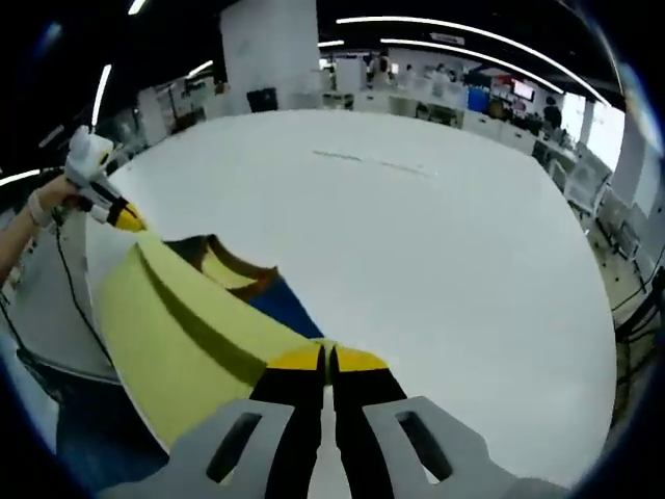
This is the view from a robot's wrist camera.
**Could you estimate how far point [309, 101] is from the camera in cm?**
252.2 cm

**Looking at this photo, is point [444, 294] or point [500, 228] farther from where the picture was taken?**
point [500, 228]

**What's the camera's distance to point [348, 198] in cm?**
34.3 cm

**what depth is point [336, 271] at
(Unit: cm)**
23.7 cm

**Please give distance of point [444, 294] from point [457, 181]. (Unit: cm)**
29.3 cm

